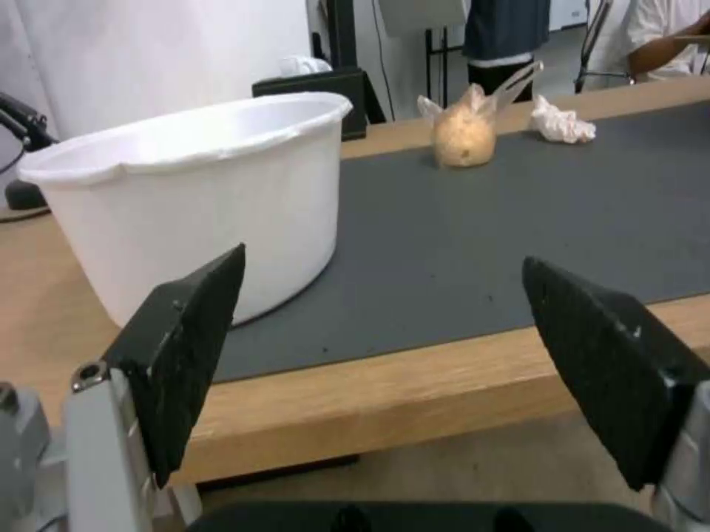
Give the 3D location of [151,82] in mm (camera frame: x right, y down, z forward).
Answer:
(-417, -286, 739)

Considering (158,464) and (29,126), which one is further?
(29,126)

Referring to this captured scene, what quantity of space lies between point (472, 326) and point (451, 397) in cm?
4.8

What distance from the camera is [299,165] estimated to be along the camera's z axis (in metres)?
0.23

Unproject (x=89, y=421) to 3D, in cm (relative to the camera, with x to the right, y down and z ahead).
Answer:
(-4.9, 2.2, 6.7)

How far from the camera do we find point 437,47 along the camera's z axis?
2564 millimetres

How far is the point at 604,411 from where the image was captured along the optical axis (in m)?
0.09

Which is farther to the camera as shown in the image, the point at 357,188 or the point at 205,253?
the point at 357,188

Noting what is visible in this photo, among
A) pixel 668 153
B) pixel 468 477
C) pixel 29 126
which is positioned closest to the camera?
pixel 668 153

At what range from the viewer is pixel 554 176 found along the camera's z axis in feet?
1.31

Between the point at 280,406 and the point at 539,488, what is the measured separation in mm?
1042

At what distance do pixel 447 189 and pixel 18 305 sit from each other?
0.43 meters

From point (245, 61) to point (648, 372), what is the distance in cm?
79.9

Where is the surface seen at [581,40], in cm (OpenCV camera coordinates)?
(172.2, -128.7, 270.2)

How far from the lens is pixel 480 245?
301 millimetres

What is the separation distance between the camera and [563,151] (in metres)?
0.47

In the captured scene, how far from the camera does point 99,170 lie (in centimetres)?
18.8

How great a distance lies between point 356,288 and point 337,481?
0.92 m

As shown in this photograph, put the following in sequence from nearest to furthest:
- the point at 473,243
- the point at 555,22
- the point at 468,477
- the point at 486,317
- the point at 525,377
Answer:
1. the point at 525,377
2. the point at 486,317
3. the point at 473,243
4. the point at 468,477
5. the point at 555,22

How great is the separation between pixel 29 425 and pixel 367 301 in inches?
7.85

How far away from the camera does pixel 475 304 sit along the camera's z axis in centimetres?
24.2

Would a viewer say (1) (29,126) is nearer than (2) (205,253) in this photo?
No

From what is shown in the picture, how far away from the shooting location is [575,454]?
1049 mm
